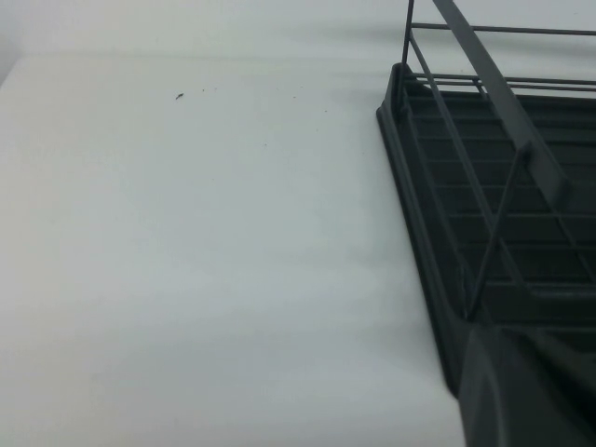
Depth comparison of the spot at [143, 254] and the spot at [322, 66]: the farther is the spot at [322, 66].
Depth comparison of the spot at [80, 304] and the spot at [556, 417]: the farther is the spot at [80, 304].
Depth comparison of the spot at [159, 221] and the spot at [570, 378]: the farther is the spot at [159, 221].
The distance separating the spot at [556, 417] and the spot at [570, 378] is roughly 0.6 inches.
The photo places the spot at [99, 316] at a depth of 12.1 inches.
